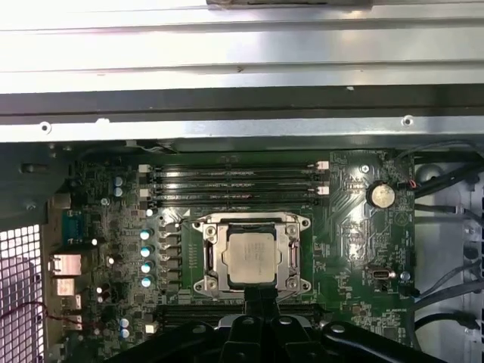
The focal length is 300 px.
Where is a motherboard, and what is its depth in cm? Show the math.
Location: (169, 234)
Edge pixels: (51, 261), (413, 239)
Size in pixels = √((413 - 51)² + (261 - 239)²) = 363 px
True size ≈ 30.4 cm
Distance from the camera = focal length · true size / size in pixels = 300 · 30.4 / 363 = 25.1 cm
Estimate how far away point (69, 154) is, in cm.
22.0
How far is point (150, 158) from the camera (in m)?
0.263
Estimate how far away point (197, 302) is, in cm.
26.5
